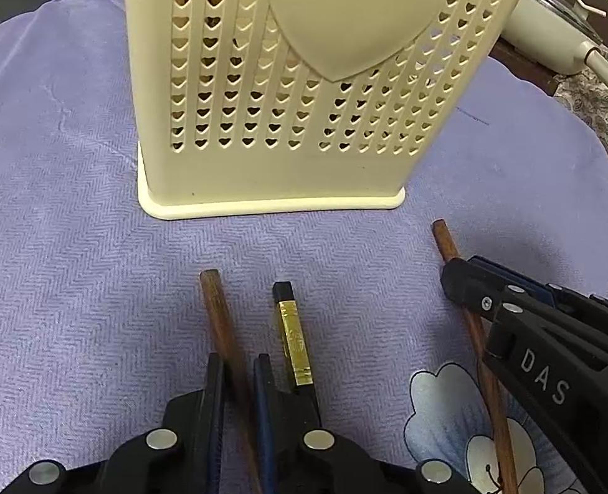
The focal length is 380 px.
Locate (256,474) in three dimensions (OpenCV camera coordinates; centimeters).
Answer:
(-1.3, 7.4, 10.8)

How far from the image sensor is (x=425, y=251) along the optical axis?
18.4 centimetres

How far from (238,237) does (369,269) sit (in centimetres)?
5.9

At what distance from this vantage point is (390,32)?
109mm

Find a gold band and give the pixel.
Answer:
(293, 338)

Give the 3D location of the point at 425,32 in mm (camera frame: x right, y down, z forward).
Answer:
(44, -73, 112)

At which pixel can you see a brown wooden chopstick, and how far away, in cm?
(222, 319), 13.4 cm

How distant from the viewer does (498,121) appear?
29.9 cm

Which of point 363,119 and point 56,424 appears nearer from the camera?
point 56,424

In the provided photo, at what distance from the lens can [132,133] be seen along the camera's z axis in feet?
0.595

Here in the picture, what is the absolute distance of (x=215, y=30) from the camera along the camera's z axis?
3.77 inches

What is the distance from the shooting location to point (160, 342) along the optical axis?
0.410 ft

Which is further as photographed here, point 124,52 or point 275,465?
point 124,52

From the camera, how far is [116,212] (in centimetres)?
15.1

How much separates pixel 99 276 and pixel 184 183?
0.050 meters

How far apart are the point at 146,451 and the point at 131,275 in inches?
3.40

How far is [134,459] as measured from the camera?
6.1 cm

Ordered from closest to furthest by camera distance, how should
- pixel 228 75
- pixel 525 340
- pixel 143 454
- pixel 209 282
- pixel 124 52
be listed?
1. pixel 143 454
2. pixel 525 340
3. pixel 228 75
4. pixel 209 282
5. pixel 124 52

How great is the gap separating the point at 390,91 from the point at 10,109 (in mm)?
214
